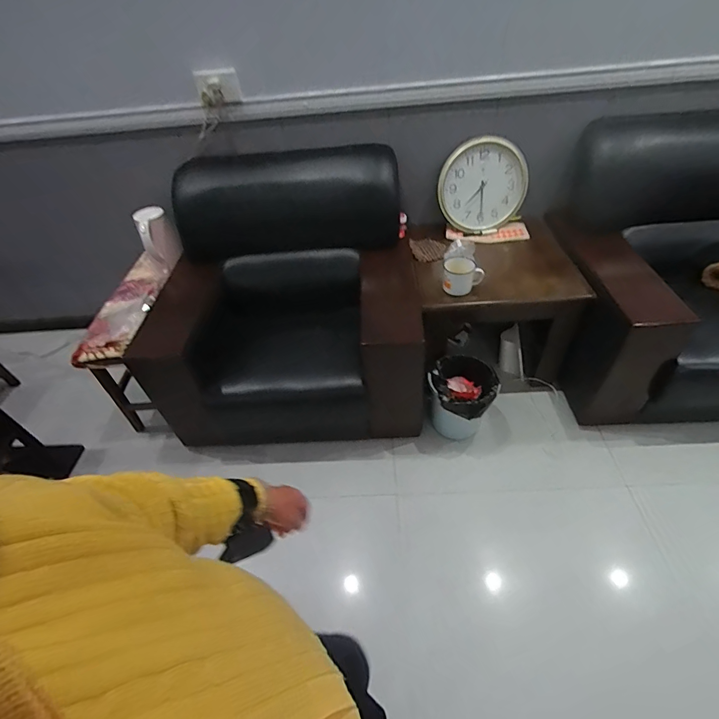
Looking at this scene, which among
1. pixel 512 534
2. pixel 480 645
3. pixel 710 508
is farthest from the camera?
pixel 710 508

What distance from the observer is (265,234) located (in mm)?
1689

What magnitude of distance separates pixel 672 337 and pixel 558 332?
354 mm

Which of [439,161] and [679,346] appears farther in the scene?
[439,161]

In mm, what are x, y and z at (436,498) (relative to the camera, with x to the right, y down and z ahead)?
(271, 489, 1392)

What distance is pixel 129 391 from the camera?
152.9 centimetres

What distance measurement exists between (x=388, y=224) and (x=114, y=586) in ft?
5.427

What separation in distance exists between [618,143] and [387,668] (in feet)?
6.421

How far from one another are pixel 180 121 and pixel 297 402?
110.8cm

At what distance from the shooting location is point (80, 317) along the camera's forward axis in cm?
205.1

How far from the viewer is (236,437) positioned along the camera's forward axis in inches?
58.83

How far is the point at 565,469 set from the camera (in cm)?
139.3

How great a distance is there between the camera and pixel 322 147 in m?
1.530

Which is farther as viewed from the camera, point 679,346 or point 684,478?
point 684,478

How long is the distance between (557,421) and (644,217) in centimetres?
83.1

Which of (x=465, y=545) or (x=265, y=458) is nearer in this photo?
(x=465, y=545)

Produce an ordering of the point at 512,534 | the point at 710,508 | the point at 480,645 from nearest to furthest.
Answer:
the point at 480,645
the point at 512,534
the point at 710,508

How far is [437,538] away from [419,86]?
1.575m

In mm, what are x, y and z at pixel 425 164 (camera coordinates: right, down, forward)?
(261, -768, 1560)

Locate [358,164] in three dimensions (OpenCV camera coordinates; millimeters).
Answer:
(-3, -759, 1542)

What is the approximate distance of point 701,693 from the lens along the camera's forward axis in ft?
3.355

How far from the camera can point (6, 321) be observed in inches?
79.38

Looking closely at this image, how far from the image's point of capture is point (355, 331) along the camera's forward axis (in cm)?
175.8
